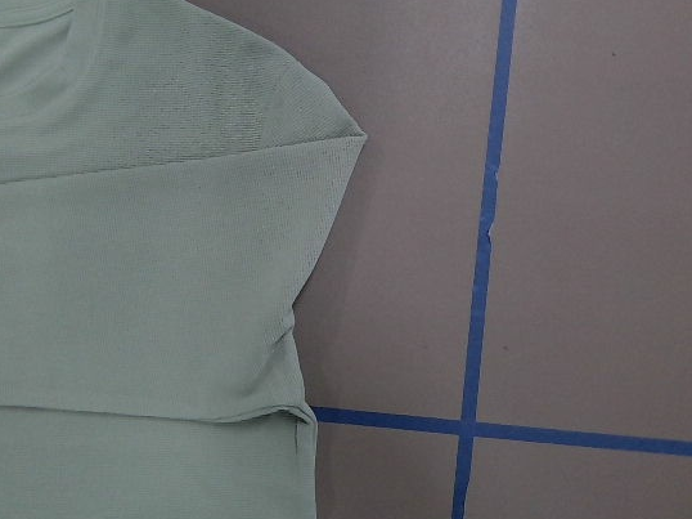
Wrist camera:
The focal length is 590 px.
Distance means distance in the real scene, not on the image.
The estimated distance from the spot at pixel (579, 246) to the spot at pixel (340, 238) is 16.4 centimetres.
Looking through the camera, the spot at pixel (452, 52) is about 41.0 centimetres away.
The estimated depth of the spot at pixel (53, 325) from the camera is 40.3 centimetres.
